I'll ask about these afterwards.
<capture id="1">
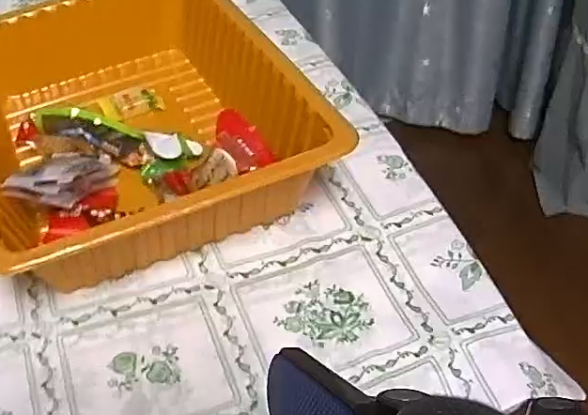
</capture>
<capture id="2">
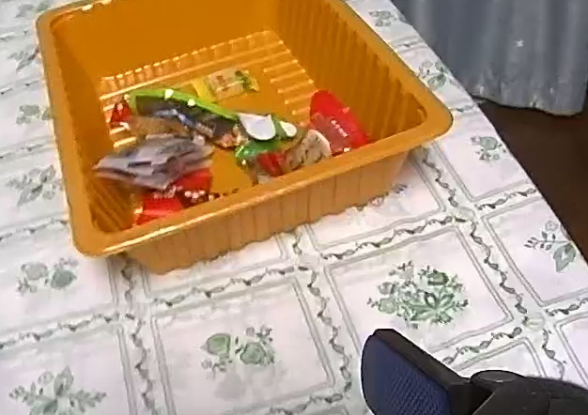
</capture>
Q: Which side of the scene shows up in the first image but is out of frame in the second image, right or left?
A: right
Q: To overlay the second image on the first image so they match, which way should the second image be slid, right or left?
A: left
